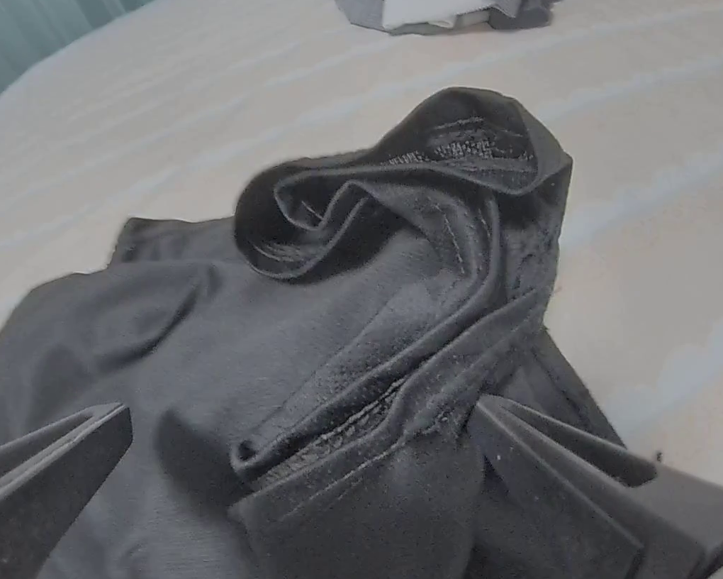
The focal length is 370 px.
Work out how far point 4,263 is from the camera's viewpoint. 22.7cm
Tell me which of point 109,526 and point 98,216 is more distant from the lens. Point 98,216
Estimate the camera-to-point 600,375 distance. 12.7cm
